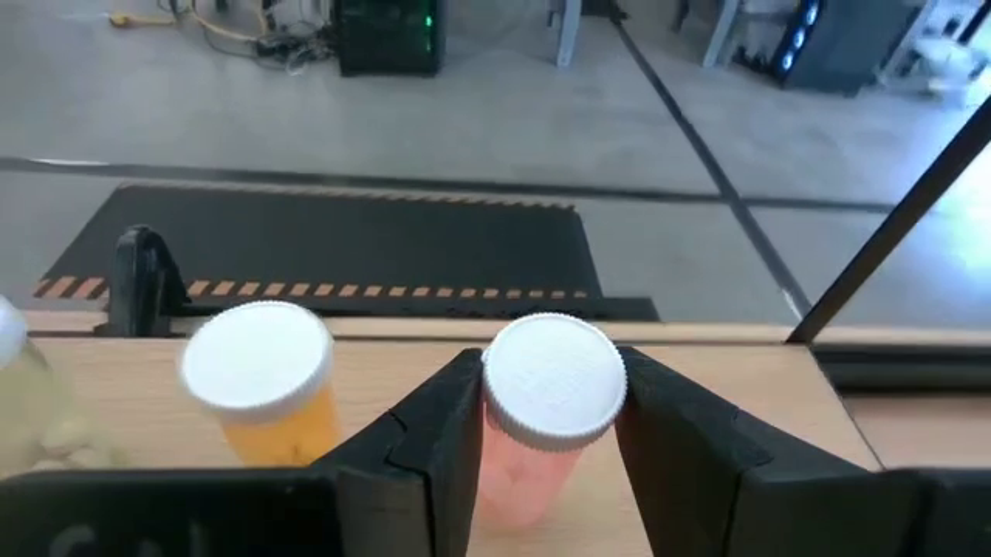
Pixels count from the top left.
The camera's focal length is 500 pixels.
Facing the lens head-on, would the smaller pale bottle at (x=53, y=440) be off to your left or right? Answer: right
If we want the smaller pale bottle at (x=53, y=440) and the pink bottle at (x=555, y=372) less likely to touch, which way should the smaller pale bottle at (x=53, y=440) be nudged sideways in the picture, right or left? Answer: left
